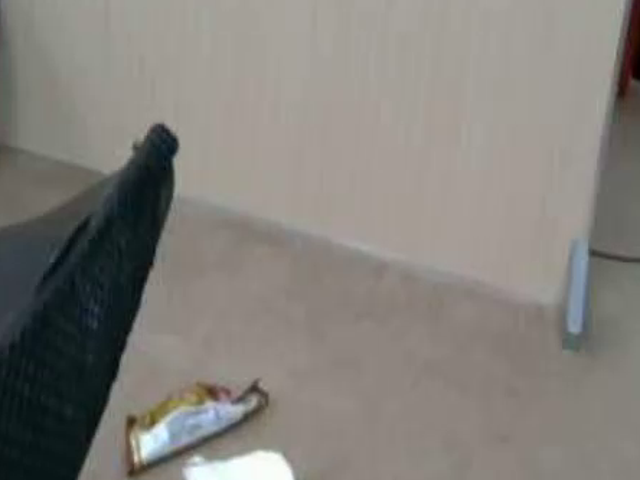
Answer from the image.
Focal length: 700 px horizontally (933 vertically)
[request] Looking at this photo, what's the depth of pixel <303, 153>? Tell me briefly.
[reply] Looks like 1.39 m.
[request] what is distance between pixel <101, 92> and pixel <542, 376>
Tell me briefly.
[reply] Just about 0.94 m.
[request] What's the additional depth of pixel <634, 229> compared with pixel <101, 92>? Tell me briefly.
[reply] Just about 0.25 m.
